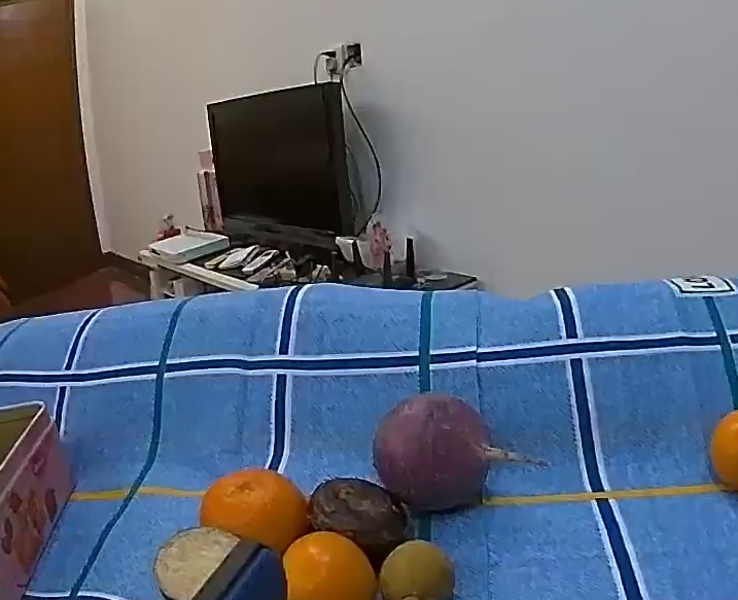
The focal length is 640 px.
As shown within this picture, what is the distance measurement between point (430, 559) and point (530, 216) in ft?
4.385

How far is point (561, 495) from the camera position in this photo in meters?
0.262

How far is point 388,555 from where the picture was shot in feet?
0.762

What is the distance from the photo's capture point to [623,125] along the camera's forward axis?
1.214 metres

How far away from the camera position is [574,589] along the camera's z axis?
0.676 feet

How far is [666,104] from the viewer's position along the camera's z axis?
1.124 meters

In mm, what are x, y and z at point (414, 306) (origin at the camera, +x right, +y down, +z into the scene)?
(25, 3, 348)

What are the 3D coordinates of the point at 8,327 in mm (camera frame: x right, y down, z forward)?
(-281, 12, 430)

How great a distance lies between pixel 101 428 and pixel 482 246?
4.417 feet

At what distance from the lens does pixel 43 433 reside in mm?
309

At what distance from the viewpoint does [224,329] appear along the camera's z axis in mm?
365

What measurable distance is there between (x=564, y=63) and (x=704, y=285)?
1.122 metres

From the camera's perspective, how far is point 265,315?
36.5 cm

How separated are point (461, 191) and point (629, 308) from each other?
52.55 inches

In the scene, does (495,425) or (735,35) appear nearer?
(495,425)

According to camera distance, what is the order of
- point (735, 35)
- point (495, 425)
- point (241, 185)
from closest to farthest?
point (495, 425) < point (735, 35) < point (241, 185)

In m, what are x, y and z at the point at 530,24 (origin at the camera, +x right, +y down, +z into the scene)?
(0.332, -0.639, 1.323)

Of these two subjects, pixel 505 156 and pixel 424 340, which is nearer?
pixel 424 340

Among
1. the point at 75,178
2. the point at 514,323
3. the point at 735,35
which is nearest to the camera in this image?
the point at 514,323

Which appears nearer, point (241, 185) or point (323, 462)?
point (323, 462)

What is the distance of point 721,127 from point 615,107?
24.0 centimetres

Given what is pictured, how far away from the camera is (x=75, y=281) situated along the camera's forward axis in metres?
4.138

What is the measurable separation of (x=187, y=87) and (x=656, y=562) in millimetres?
2900
